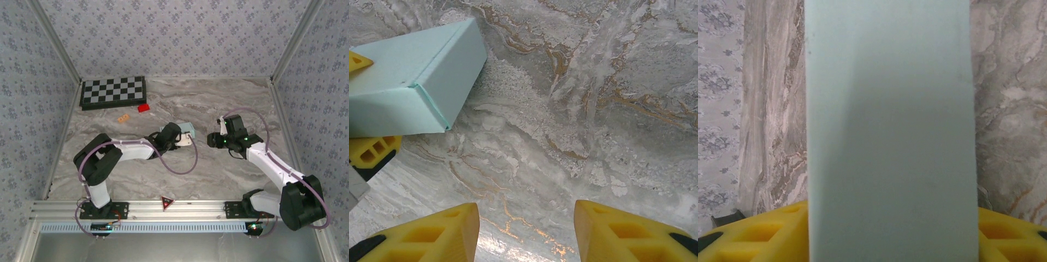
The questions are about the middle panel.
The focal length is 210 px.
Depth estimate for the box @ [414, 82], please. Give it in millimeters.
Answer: 134mm
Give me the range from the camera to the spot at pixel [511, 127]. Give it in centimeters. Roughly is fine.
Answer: 20cm
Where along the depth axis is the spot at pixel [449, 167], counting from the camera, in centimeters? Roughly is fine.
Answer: 22cm
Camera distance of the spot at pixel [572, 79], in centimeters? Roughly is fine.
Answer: 19cm
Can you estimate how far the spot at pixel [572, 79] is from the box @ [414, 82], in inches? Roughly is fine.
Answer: 5in
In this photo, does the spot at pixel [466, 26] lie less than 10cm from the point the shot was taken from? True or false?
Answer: false
